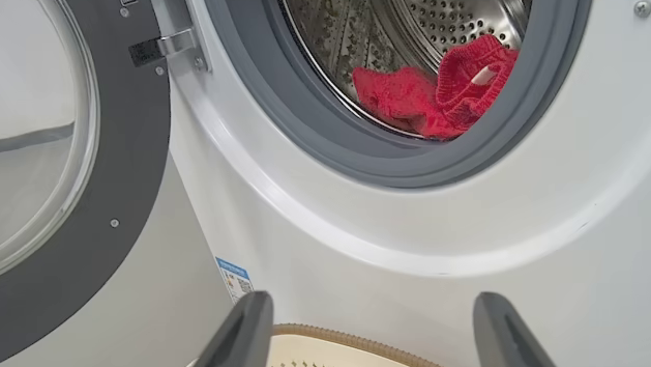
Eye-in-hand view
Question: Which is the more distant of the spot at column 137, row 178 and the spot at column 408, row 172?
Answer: The spot at column 137, row 178.

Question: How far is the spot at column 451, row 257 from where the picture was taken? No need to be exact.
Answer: 41 cm.

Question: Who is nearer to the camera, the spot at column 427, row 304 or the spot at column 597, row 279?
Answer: The spot at column 597, row 279.

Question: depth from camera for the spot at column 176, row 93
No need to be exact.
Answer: 53 cm.

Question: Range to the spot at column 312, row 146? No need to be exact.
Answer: 46 cm.

